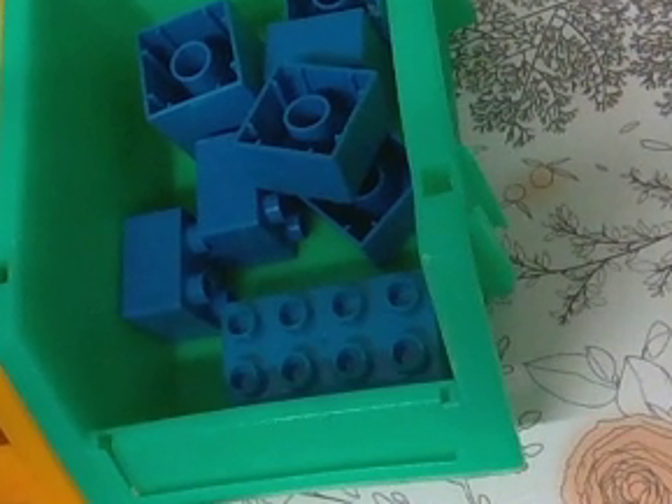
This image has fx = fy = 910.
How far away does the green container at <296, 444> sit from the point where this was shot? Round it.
23 centimeters

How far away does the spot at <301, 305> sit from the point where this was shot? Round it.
25 centimeters

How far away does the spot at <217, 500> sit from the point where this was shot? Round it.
24 centimeters

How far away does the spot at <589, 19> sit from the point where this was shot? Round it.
28 centimeters

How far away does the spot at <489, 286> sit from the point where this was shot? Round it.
25 centimeters

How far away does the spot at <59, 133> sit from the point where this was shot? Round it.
25 centimeters

